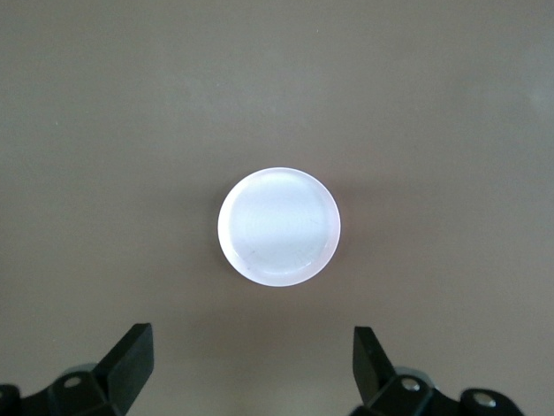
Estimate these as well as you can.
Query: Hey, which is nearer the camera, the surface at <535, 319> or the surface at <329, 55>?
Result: surface at <329, 55>
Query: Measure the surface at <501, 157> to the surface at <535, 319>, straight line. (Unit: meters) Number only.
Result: 0.290
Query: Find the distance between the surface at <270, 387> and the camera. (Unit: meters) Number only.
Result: 0.584
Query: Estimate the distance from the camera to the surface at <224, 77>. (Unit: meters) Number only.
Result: 0.487
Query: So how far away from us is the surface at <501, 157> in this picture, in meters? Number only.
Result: 0.519
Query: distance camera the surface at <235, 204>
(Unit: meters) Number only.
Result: 0.518
